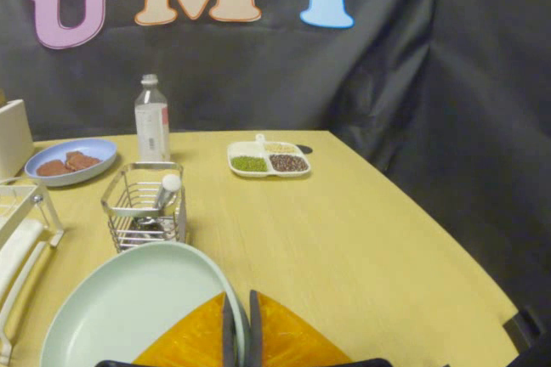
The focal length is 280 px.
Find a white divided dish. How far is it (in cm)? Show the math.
Position in the image: (257, 149)
Edge pixels: (227, 155), (303, 155)
Apparent size = 303 − 227 = 76 px
Physical size ≈ 16.1 cm
Distance = focal length × physical size ÷ apparent size = 280 × 16.1 ÷ 76 = 59.3 cm
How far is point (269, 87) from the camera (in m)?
0.77
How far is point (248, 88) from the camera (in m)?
0.77
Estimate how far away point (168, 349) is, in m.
0.09
